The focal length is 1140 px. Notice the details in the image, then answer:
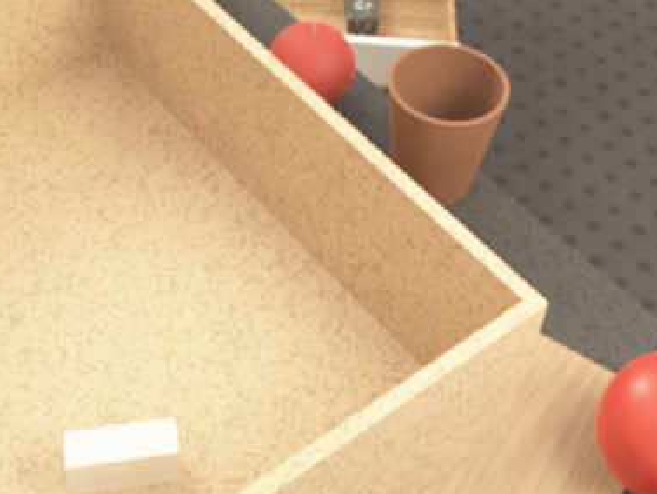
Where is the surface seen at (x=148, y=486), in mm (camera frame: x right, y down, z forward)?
(-93, 123, 596)

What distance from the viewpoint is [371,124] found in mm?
787

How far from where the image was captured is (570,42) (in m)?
2.092

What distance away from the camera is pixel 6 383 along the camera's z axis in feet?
2.071

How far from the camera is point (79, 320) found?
0.661 metres

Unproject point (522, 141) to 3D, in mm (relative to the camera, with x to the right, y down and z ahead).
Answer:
(328, -178, 1913)

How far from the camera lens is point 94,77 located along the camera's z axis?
79.5cm

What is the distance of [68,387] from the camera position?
24.88 inches

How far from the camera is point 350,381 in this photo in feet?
2.114

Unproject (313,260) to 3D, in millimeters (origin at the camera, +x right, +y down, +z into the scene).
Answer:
(-9, 8, 700)

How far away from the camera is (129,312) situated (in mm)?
667

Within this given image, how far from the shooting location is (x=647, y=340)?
681 mm
